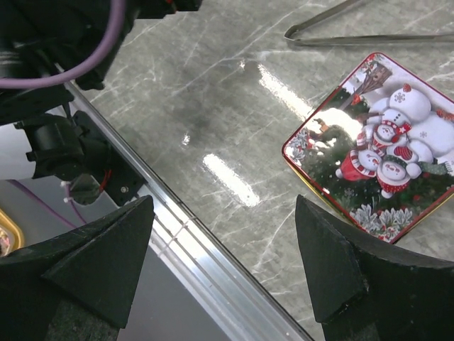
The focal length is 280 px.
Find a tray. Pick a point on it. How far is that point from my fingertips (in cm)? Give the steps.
Where the fingertips would meet: pixel (222, 203), depth ≈ 14.9 cm
Tray: pixel (372, 150), depth ≈ 32.0 cm
Ahead = object depth - fingertip depth = 32.0 - 14.9 = 17.1 cm
Right of the fingertips ≈ 16.7 cm
Down from the fingertips ≈ -3.9 cm
Total distance = √(ahead² + right² + down²) = √(17.1² + 16.7² + (-3.9)²) = 24.2 cm
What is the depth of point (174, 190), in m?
0.471
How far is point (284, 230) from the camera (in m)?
0.413
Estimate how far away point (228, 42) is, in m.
0.446
